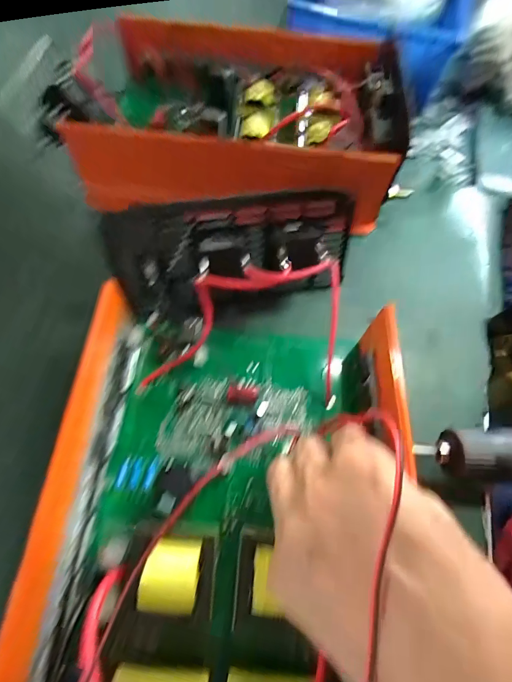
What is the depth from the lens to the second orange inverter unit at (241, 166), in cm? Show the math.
Edges: (59, 124), (403, 159)
True size parallel to the image plane ≈ 33.9 cm
Size in the image = sqrt((403 - 59)^2 + (159 - 124)^2) = 346 px
Focal length ≈ 350 px
Distance = focal length * true size / size in the image = 350 * 33.9 / 346 = 34.3 cm
